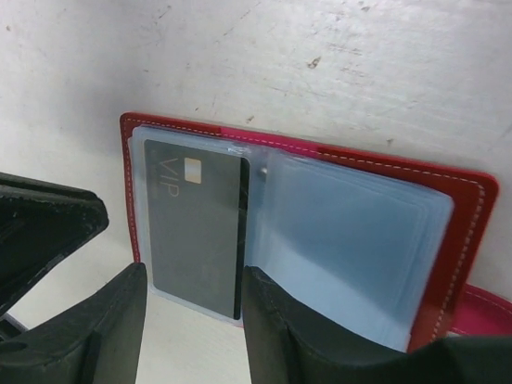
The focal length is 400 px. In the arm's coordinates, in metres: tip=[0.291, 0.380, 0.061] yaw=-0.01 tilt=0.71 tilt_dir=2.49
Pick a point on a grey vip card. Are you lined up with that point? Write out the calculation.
Grey vip card: at (197, 178)
Spot straight below the gripper: (244, 229)
Offset right in the image ≈ -0.024 m
Offset up in the image ≈ 0.020 m
Image right, in the arm's axes = (cos(yaw), sin(yaw)) = (cos(-0.01), sin(-0.01)) = (1.000, -0.010)
Image up, in the arm's axes = (-sin(yaw), cos(yaw)) = (0.010, 1.000)
Move = offset right × image right + offset up × image up = -0.024 × (1.000, -0.010) + 0.020 × (0.010, 1.000) = (-0.024, 0.020) m
New position = tip + move = (0.291, 0.380) + (-0.024, 0.020) = (0.267, 0.400) m
Length of the move = √((-0.024)² + 0.020²) = 0.031 m
Lined up (within 0.02 m)? 0.031 ≥ 0.02, so no
